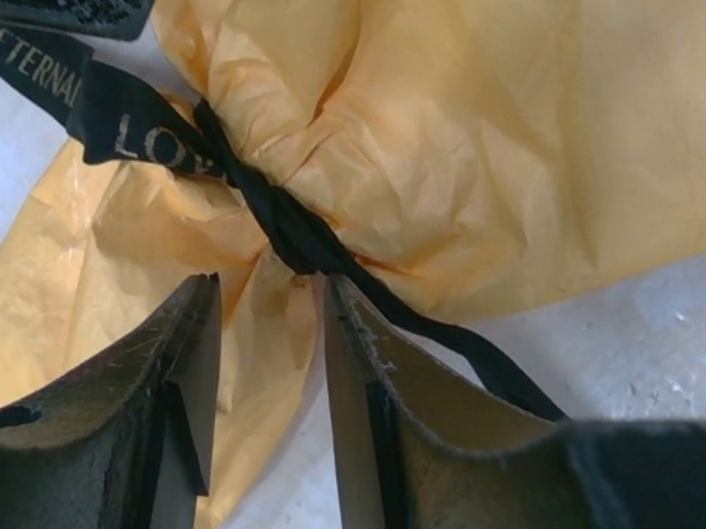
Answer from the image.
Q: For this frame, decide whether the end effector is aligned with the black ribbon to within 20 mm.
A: No
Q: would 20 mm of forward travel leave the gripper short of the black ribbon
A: Yes
